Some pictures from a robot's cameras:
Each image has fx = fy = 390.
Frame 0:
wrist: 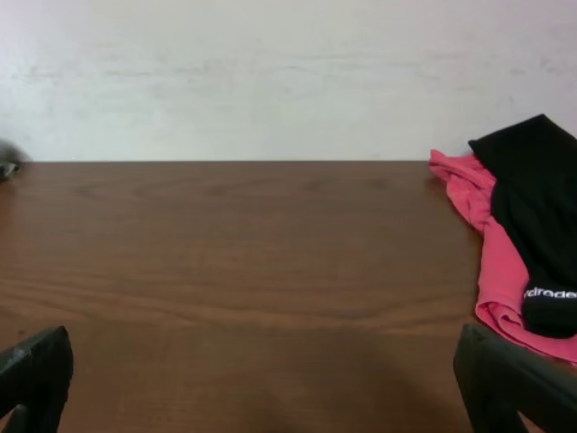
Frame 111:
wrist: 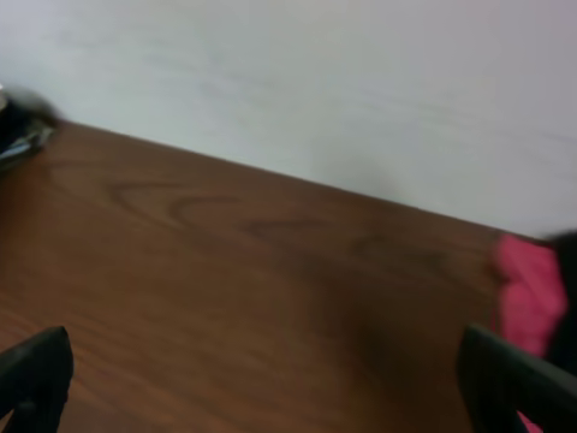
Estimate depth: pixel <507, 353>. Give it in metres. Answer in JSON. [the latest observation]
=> {"value_m": 0.080}
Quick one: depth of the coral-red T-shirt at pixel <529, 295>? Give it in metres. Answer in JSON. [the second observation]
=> {"value_m": 0.465}
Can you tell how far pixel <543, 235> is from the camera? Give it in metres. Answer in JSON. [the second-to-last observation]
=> {"value_m": 0.408}
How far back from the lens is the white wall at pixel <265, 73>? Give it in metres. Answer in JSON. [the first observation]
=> {"value_m": 0.556}
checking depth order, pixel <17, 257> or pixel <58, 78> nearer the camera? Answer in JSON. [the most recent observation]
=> {"value": "pixel <17, 257>"}
